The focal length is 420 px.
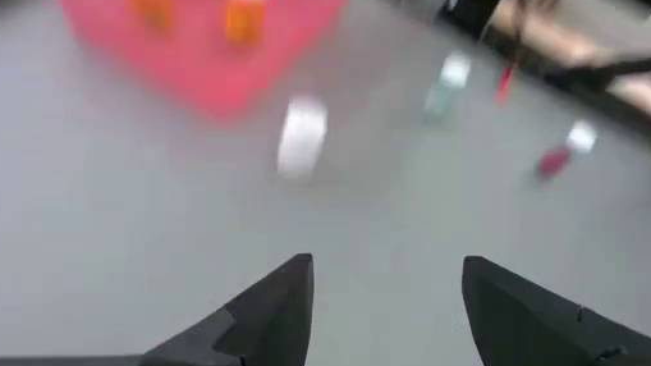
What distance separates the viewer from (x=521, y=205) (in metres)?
0.412

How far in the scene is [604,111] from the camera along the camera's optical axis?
20.80 inches

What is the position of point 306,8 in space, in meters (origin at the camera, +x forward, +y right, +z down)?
(0.486, -0.021, -0.200)

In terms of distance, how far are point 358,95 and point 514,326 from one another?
37.9 centimetres

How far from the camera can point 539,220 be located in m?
0.407

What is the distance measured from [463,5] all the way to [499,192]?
272 mm

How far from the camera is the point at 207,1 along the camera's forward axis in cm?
45.1

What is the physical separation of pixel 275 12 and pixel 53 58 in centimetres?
21.9

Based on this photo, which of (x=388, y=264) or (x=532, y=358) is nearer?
(x=532, y=358)

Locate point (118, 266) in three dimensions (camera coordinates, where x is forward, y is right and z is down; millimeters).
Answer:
(293, -143, 58)

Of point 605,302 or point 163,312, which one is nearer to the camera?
point 163,312

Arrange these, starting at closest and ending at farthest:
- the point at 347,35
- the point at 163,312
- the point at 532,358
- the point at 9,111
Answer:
the point at 532,358 < the point at 163,312 < the point at 9,111 < the point at 347,35

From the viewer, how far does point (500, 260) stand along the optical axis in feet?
1.217

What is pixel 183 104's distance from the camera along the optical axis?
37.6cm

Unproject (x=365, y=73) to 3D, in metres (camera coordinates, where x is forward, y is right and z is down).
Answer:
(0.455, 0.044, -0.119)

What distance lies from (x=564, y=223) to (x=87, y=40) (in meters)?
0.487

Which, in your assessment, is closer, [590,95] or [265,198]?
[265,198]

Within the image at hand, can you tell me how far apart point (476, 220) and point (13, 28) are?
17.49 inches

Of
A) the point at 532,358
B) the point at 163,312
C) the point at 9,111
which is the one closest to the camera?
the point at 532,358

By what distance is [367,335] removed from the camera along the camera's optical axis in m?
0.307

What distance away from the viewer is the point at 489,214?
1.299 ft

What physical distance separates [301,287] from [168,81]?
317 mm

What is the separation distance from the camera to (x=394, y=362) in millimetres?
301
